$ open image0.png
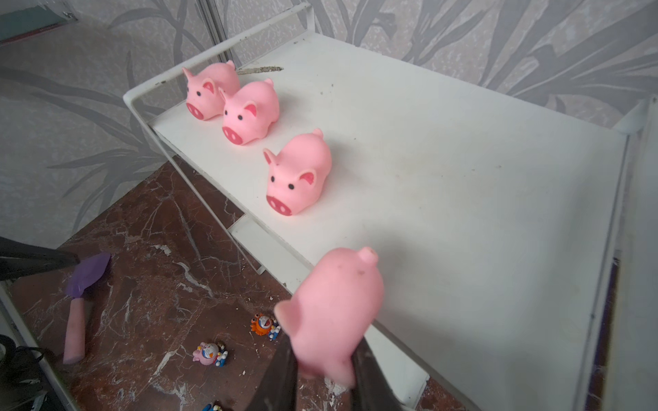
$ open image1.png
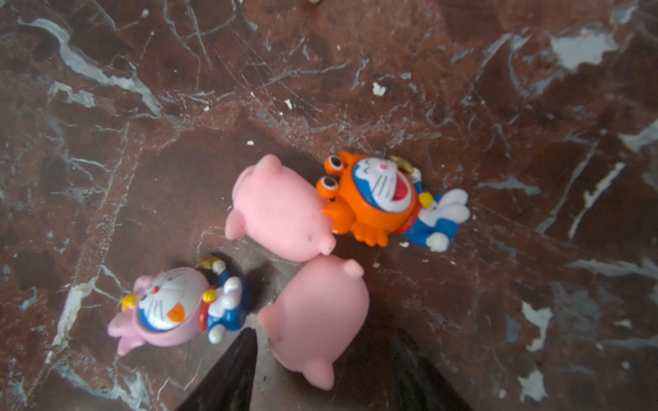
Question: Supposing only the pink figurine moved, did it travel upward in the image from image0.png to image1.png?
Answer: no

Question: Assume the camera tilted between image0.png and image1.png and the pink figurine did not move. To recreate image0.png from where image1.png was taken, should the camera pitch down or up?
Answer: down

